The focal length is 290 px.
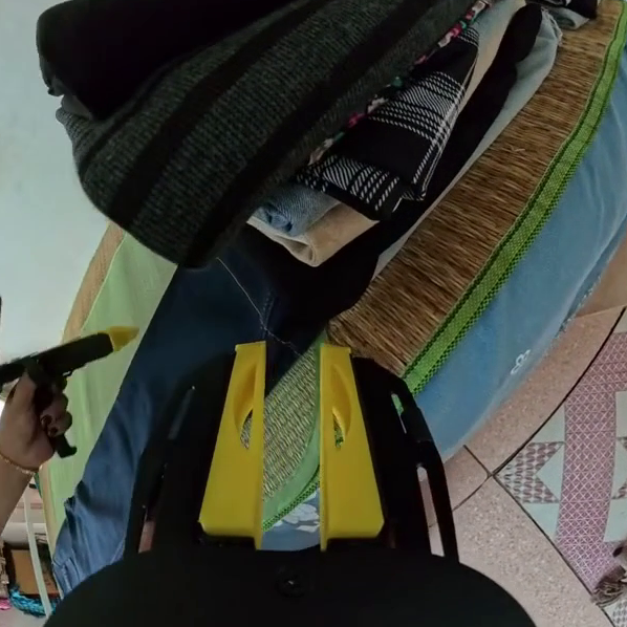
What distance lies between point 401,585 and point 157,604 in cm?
4.5

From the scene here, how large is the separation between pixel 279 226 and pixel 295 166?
57mm

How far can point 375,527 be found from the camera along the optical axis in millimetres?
55

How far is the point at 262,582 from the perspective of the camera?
0.038 metres

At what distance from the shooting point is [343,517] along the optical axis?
5.7cm

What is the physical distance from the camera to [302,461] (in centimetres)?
23.9

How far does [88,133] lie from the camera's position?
9.8 cm

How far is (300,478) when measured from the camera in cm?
23.5

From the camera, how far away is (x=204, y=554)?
41 mm

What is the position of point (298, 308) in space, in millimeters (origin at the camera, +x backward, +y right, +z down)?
(-236, -12, -4)

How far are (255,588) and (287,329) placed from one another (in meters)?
0.232

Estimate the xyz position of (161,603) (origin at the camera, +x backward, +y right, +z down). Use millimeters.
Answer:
(-30, -26, 50)

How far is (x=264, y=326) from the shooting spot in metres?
0.292

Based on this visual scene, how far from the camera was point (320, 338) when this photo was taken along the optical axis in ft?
0.866

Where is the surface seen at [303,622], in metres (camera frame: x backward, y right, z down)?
(-0.032, 0.000, 0.051)

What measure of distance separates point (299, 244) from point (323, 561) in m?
0.206

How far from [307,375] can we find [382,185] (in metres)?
0.174
